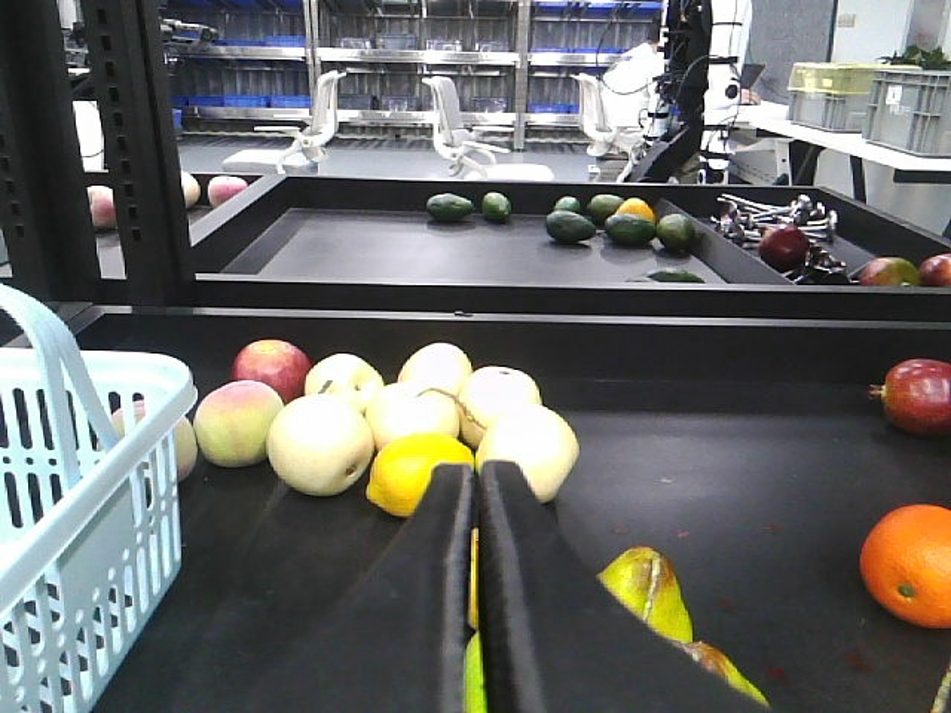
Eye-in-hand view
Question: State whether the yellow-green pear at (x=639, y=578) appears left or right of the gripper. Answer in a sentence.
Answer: From the hand's current position, the yellow-green pear at (x=639, y=578) is to the right.

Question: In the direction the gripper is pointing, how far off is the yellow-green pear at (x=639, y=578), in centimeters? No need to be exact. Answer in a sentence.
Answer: The along-axis distance from the fingertips to the yellow-green pear at (x=639, y=578) works out to 23 cm.

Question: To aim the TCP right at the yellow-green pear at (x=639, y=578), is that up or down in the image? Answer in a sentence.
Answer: In the camera picture, the vertical way to aim at the yellow-green pear at (x=639, y=578) is down.

